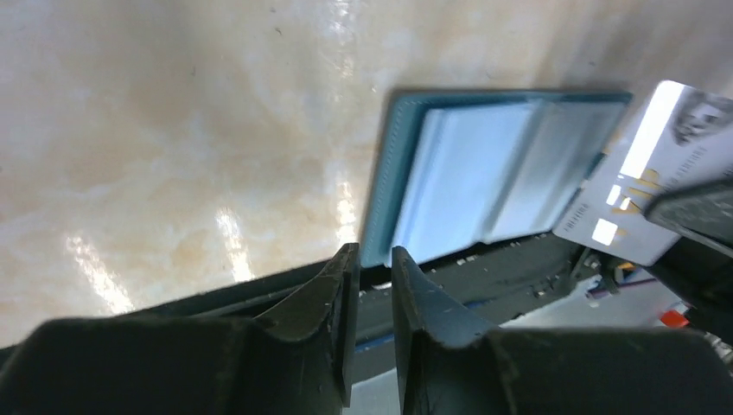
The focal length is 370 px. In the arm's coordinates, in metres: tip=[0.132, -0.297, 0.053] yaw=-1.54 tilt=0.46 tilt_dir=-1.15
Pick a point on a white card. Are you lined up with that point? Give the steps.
White card: pixel (670, 155)
Spot straight below the gripper: (335, 195)
Gap right in the image ≈ 0.132 m
Gap up in the image ≈ 0.025 m
Image right, in the arm's axes = (cos(yaw), sin(yaw)) = (cos(-1.54), sin(-1.54)) = (0.031, -1.000)
Image up, in the arm's axes = (-sin(yaw), cos(yaw)) = (1.000, 0.031)
Move = gap right · image right + gap up · image up = 0.132 · (0.031, -1.000) + 0.025 · (1.000, 0.031) = (0.029, -0.131) m
Goal = tip + move = (0.132, -0.297) + (0.029, -0.131) = (0.161, -0.428) m
Distance to move = √(0.029² + (-0.131)²) = 0.134 m
Lined up (within 0.02 m)? 0.134 ≥ 0.02, so no
